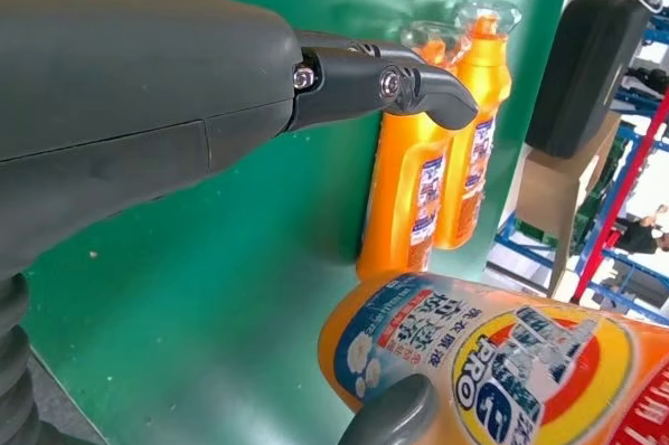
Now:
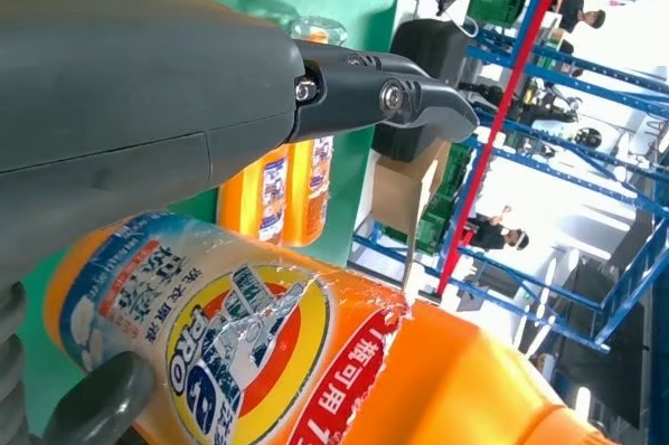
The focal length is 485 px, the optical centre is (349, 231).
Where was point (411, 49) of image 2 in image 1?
[581, 30]
